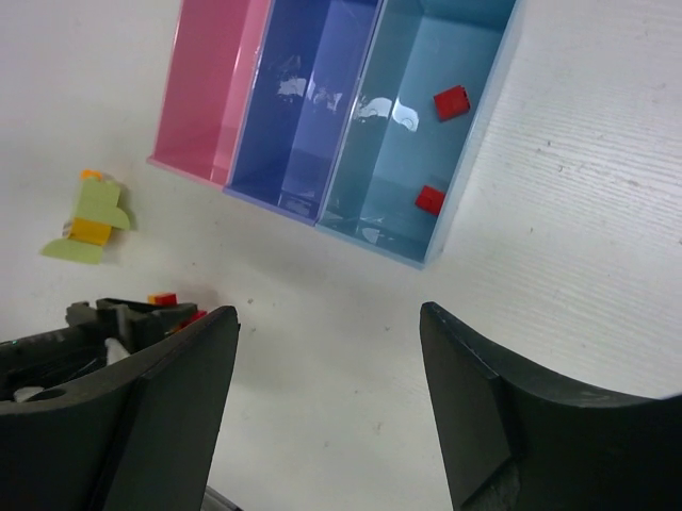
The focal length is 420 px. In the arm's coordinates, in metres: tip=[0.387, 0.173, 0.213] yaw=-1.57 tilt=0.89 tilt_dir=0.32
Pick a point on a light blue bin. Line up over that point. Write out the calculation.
Light blue bin: pixel (432, 45)
Going straight down, the gripper lands at: (426, 271)
Gap right in the image ~ 0.008 m
Gap up in the image ~ 0.163 m
Image right, in the arm's axes = (cos(yaw), sin(yaw)) = (cos(-1.57), sin(-1.57)) = (0.001, -1.000)
Image up, in the arm's axes = (-sin(yaw), cos(yaw)) = (1.000, 0.001)
Move = gap right * image right + gap up * image up = 0.008 * (0.001, -1.000) + 0.163 * (1.000, 0.001) = (0.163, -0.008) m
Target = tip + move = (0.387, 0.173) + (0.163, -0.008) = (0.550, 0.165) m
Length of the move = sqrt(0.163**2 + (-0.008)**2) = 0.163 m
Lined up before the move (within 0.02 m)? 0.163 >= 0.02, so no
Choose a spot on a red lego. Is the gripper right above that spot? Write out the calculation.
Red lego: pixel (451, 101)
Going straight down, the gripper lands at: (426, 271)
Gap right in the image ~ 0.022 m
Gap up in the image ~ 0.118 m
Image right, in the arm's axes = (cos(yaw), sin(yaw)) = (cos(-1.57), sin(-1.57)) = (0.001, -1.000)
Image up, in the arm's axes = (-sin(yaw), cos(yaw)) = (1.000, 0.001)
Move = gap right * image right + gap up * image up = 0.022 * (0.001, -1.000) + 0.118 * (1.000, 0.001) = (0.118, -0.022) m
Target = tip + move = (0.387, 0.173) + (0.118, -0.022) = (0.505, 0.151) m
Length of the move = sqrt(0.118**2 + (-0.022)**2) = 0.120 m
Lined up (within 0.02 m)? 0.120 >= 0.02, so no
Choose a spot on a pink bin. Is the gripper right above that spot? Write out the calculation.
Pink bin: pixel (218, 36)
Going straight down, the gripper lands at: (426, 271)
Gap right in the image ~ -0.155 m
Gap up in the image ~ 0.188 m
Image right, in the arm's axes = (cos(yaw), sin(yaw)) = (cos(-1.57), sin(-1.57)) = (0.001, -1.000)
Image up, in the arm's axes = (-sin(yaw), cos(yaw)) = (1.000, 0.001)
Move = gap right * image right + gap up * image up = -0.155 * (0.001, -1.000) + 0.188 * (1.000, 0.001) = (0.188, 0.155) m
Target = tip + move = (0.387, 0.173) + (0.188, 0.155) = (0.575, 0.328) m
Length of the move = sqrt(0.188**2 + 0.155**2) = 0.244 m
Lined up (within 0.02 m)? 0.244 >= 0.02, so no
